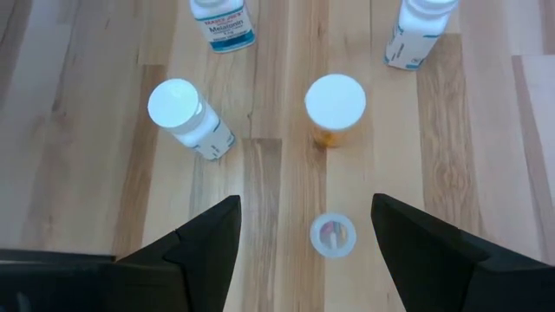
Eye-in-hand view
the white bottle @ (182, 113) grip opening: 3.5 centimetres
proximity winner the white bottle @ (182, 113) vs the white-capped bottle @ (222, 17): The white bottle
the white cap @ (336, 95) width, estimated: 4.5 centimetres
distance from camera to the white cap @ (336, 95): 21.3 centimetres
